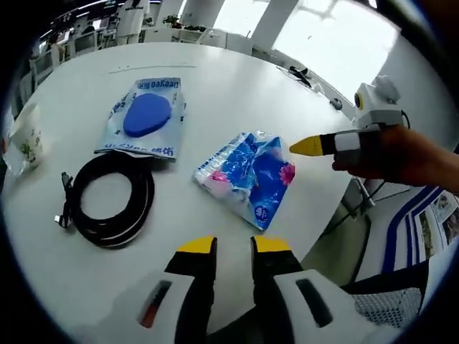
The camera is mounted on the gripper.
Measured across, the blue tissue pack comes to 11 cm.
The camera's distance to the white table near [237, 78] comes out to 45 cm.
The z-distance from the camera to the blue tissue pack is 16 cm.
